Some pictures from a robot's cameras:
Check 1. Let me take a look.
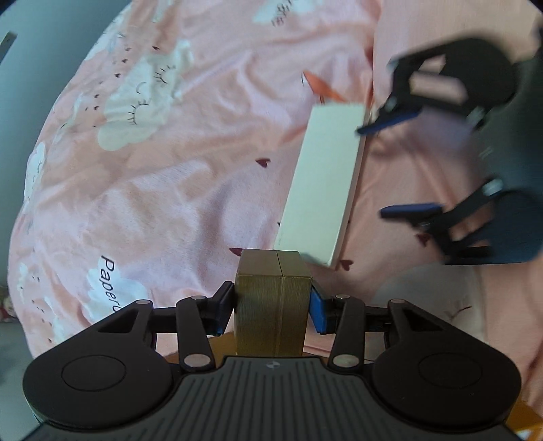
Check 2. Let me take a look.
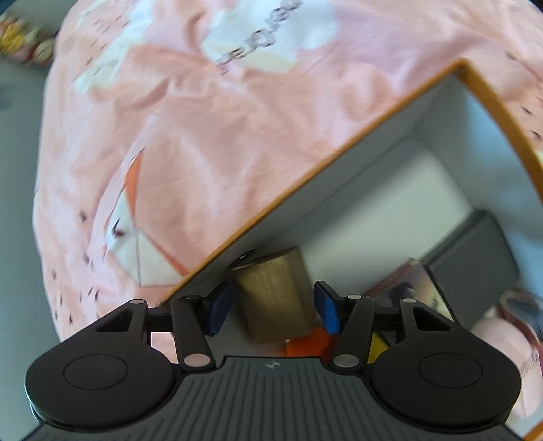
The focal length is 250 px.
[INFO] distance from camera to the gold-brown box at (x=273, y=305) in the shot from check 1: 123 mm
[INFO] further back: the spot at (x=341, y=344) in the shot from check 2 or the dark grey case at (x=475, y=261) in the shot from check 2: The dark grey case at (x=475, y=261) in the shot from check 2
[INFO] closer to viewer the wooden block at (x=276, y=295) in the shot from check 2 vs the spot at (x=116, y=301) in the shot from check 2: The wooden block at (x=276, y=295) in the shot from check 2
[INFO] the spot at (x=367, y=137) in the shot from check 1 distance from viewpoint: 222 mm
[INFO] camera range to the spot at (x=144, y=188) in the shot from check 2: 224 mm
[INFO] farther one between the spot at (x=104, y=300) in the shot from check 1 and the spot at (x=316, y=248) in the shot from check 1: The spot at (x=104, y=300) in the shot from check 1
